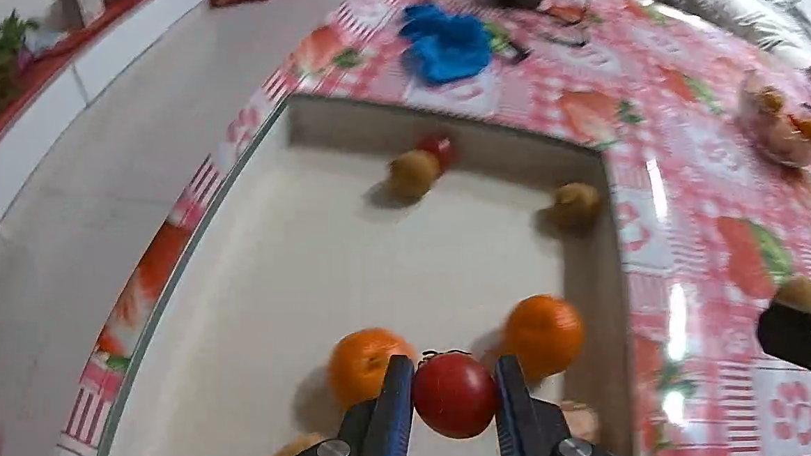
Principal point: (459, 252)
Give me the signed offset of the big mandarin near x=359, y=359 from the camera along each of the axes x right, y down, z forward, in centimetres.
(-3.5, 3.7, 15.7)

